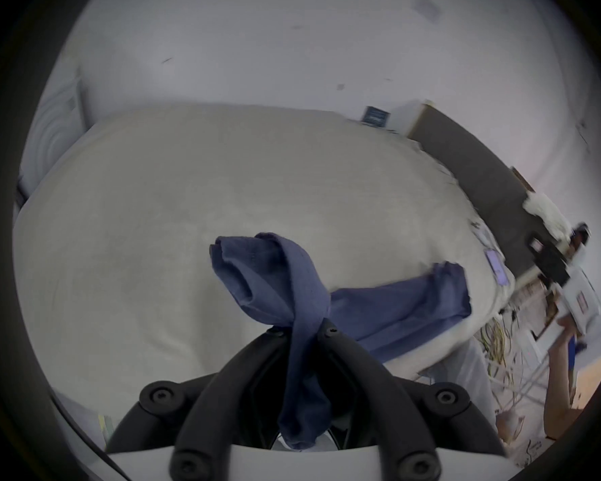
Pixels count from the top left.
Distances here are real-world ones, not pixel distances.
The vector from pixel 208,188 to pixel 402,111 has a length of 133 centimetres.
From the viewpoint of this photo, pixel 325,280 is 34 centimetres away.
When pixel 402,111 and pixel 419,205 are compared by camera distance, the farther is pixel 402,111.
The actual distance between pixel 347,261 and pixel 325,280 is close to 7 centimetres.
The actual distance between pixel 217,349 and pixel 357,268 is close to 29 centimetres.
